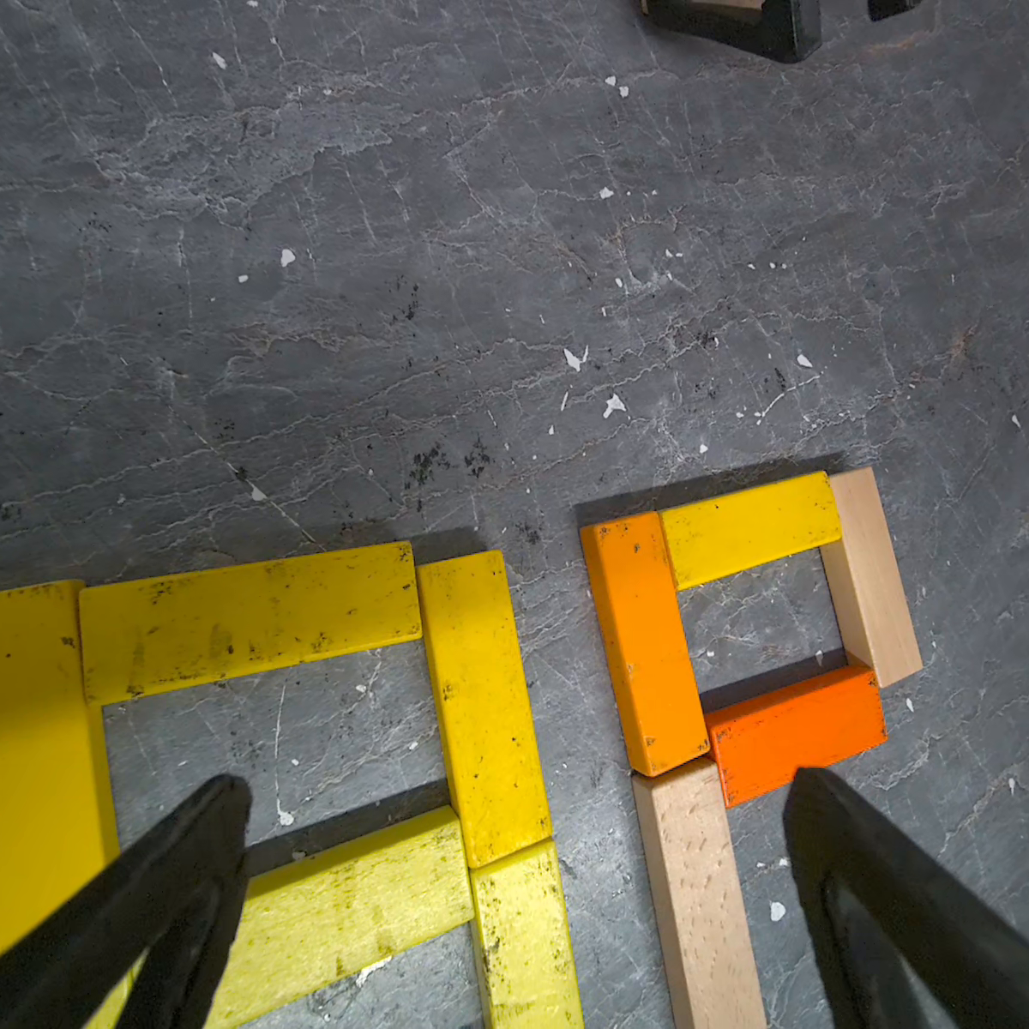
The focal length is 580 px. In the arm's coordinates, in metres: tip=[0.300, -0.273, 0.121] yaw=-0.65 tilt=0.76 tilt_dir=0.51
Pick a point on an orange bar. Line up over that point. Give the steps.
Orange bar: pixel (634, 594)
Where the gripper would land: (406, 721)
Offset right in the image ~ 0.080 m
Offset up in the image ~ 0.041 m
Image right, in the arm's axes = (cos(yaw), sin(yaw)) = (cos(-0.65), sin(-0.65)) = (0.796, -0.605)
Image up, in the arm's axes = (-sin(yaw), cos(yaw)) = (0.605, 0.796)
Move = offset right * image right + offset up * image up = 0.080 * (0.796, -0.605) + 0.041 * (0.605, 0.796) = (0.088, -0.016) m
New position = tip + move = (0.300, -0.273) + (0.088, -0.016) = (0.388, -0.289) m
Distance to move = sqrt(0.088**2 + (-0.016)**2) = 0.089 m
Lined up before the move (within 0.02 m)? 0.089 >= 0.02, so no
